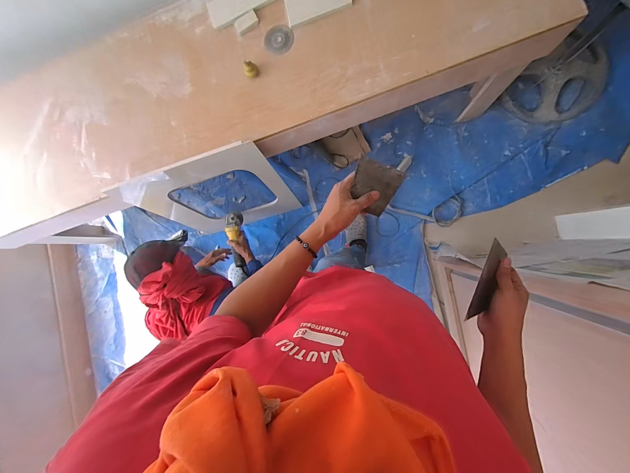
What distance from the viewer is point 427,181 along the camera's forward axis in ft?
4.64

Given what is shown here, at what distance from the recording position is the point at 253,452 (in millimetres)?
108

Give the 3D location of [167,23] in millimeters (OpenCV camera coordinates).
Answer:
(-538, -777, 976)

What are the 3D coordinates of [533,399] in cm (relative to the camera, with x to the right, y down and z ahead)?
(47.9, 35.6, 58.4)

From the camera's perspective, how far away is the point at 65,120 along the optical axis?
106.2 cm

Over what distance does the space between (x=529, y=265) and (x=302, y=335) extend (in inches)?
32.78

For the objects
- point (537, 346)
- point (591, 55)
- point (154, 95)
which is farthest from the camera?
point (591, 55)

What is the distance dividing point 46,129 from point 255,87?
2.832 ft

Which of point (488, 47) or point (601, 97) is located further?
point (601, 97)

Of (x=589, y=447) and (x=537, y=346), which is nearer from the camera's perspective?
(x=589, y=447)

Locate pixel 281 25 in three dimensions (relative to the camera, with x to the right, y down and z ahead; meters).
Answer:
(-0.115, -0.721, 0.912)

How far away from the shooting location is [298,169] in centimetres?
150.2

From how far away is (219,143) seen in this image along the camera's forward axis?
978mm

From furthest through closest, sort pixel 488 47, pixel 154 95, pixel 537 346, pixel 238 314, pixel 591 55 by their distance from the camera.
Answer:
pixel 591 55 > pixel 154 95 > pixel 488 47 > pixel 537 346 > pixel 238 314

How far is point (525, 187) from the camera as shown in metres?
1.33

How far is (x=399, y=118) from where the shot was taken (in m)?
1.40

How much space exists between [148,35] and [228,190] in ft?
2.50

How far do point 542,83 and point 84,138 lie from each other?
1990 millimetres

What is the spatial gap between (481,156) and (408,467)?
156.6 cm

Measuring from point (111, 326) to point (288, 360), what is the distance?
1856mm

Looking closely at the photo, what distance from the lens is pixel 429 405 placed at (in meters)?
0.24

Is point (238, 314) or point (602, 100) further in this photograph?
point (602, 100)

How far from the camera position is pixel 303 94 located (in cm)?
90.8
